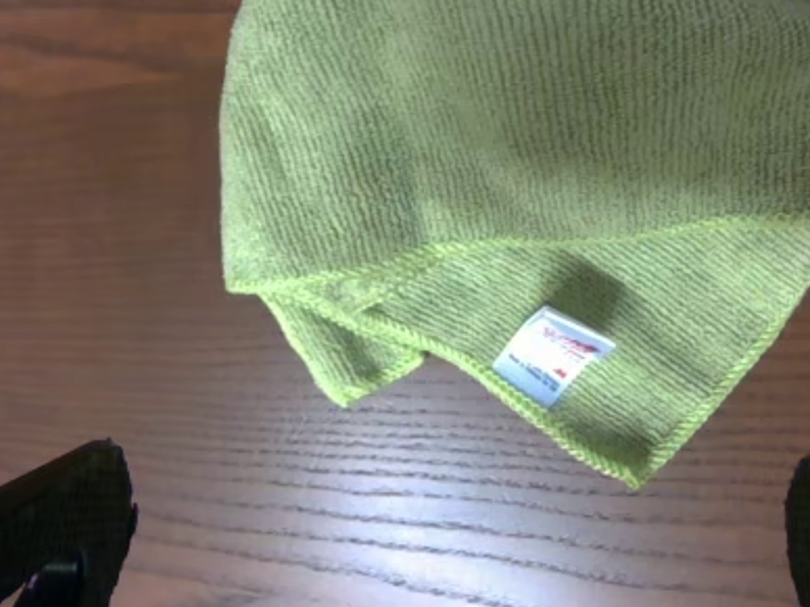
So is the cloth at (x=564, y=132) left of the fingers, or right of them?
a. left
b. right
b

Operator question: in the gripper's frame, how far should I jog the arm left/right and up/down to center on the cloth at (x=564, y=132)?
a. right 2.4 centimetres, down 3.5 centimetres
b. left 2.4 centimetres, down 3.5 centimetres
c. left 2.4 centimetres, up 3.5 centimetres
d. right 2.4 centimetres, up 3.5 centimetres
d

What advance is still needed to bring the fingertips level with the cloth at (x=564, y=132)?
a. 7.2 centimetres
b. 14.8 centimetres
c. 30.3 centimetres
a

